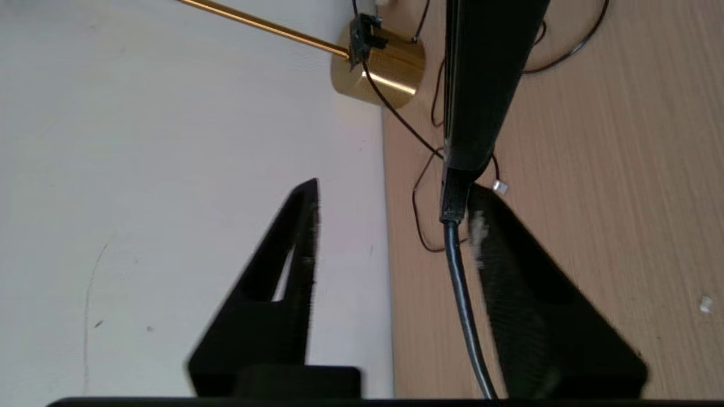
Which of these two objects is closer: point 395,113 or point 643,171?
point 643,171

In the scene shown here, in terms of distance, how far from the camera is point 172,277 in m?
0.408

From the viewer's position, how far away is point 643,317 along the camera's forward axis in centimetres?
30.3

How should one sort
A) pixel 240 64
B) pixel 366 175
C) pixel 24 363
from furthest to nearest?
1. pixel 366 175
2. pixel 240 64
3. pixel 24 363

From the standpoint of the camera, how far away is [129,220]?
1.301 feet

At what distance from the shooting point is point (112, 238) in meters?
0.385

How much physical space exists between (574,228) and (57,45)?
0.568m

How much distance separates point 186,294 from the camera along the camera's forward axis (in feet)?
1.352

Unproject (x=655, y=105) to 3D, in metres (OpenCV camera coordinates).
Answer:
(0.251, -0.089, 0.313)

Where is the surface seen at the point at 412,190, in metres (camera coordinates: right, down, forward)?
(0.076, -0.027, 0.559)

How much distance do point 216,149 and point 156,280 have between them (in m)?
0.172

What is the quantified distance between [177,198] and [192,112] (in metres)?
0.112

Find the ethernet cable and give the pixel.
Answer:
(461, 294)

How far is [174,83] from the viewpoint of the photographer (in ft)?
1.490

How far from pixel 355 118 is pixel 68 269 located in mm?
427

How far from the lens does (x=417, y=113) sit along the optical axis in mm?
572

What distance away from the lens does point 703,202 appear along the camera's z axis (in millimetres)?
281

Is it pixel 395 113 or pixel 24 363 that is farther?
pixel 395 113
